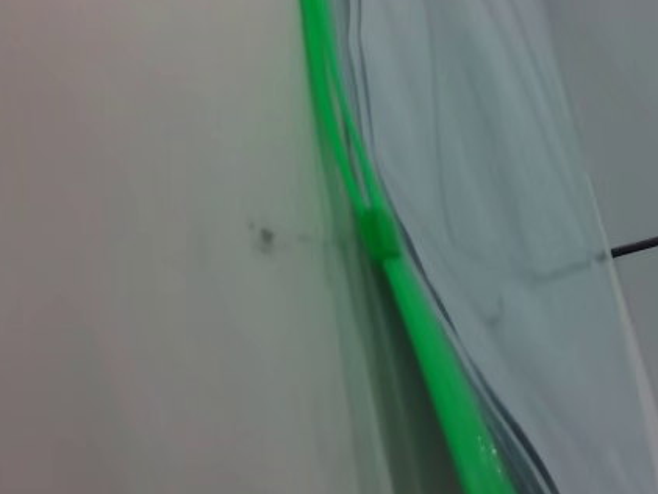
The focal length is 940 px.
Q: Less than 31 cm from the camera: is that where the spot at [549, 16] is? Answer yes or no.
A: no
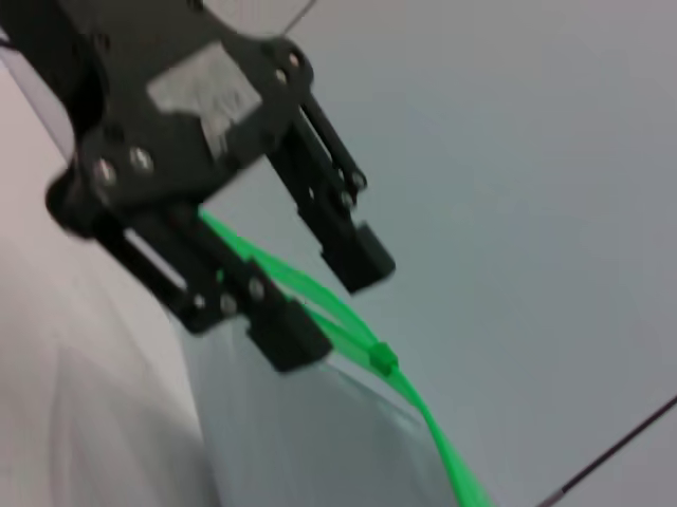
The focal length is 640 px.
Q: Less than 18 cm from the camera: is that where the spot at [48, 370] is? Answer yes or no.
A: no
